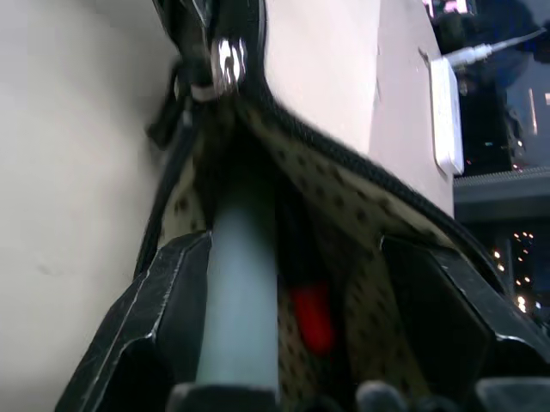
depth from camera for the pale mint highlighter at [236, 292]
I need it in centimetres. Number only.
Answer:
9.5
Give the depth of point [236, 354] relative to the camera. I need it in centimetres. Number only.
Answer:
8.5
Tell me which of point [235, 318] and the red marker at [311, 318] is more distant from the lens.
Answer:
red marker at [311, 318]
